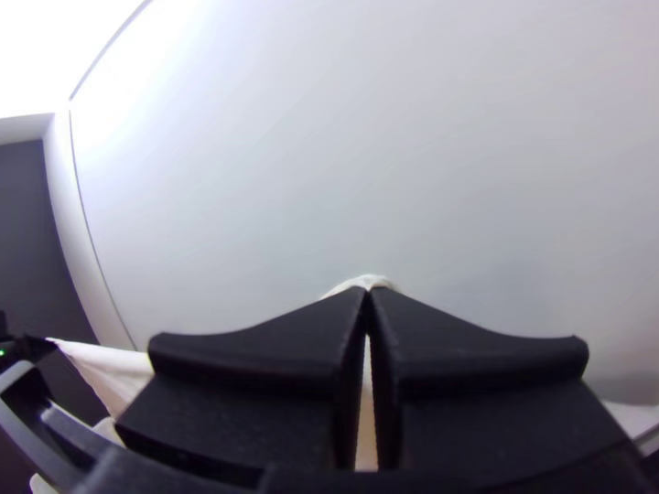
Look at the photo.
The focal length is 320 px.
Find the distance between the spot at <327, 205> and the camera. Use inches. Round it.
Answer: 20 in, roughly.
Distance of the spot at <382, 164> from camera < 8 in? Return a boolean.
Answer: false
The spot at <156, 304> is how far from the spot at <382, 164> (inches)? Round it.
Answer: I get 30 in.
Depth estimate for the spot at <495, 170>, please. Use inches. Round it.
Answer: It's 15 in away.
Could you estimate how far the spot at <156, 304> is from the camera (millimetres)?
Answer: The spot at <156, 304> sits about 831 mm away.
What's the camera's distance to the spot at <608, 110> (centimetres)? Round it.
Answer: 29 cm.
